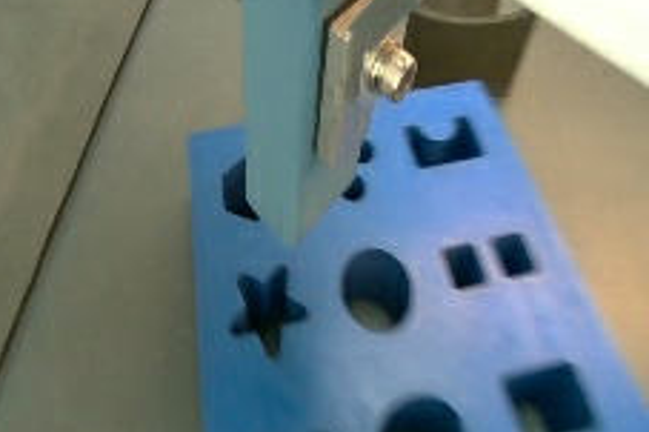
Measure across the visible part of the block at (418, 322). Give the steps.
Actual span ≈ 22.8 cm
Edges: (198, 334), (595, 314)
Span in the image = √((595 − 198)² + (334 − 314)²) = 398 px
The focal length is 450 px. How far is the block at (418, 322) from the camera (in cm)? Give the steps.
Depth = focal length × actual span / span in the image = 450 × 22.8 / 398 = 25.8 cm
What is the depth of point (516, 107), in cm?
40.4
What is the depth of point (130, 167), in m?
0.384
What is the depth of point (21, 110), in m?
0.352
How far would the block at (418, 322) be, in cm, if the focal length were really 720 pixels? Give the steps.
Depth = focal length × actual span / span in the image = 720 × 22.8 / 398 = 41.2 cm
